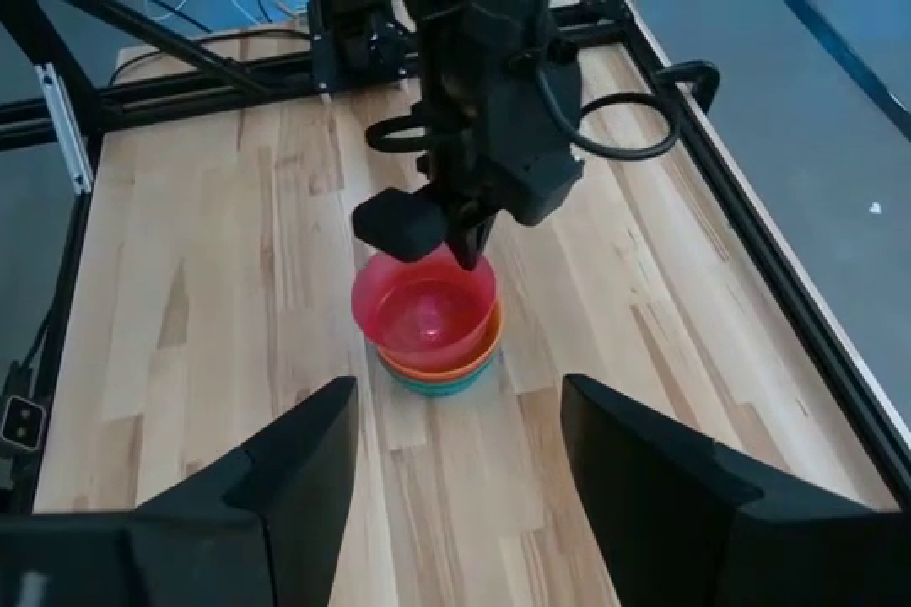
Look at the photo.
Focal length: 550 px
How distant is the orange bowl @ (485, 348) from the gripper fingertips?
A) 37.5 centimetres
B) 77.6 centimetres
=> A
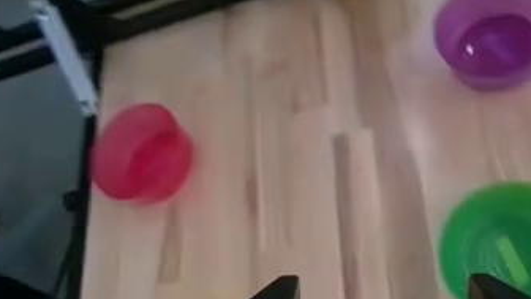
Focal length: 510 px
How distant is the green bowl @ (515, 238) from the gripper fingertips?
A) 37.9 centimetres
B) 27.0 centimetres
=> A
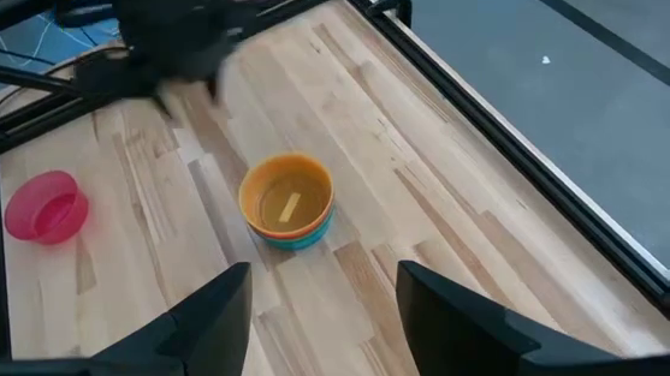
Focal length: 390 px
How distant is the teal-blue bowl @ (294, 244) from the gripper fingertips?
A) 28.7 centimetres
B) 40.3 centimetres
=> B
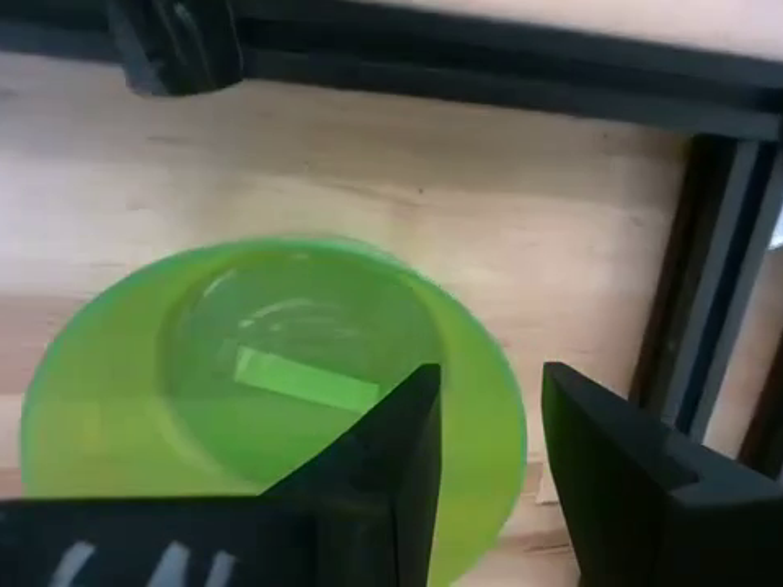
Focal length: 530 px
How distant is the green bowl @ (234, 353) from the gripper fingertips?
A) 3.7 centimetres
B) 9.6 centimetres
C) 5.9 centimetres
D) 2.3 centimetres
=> B
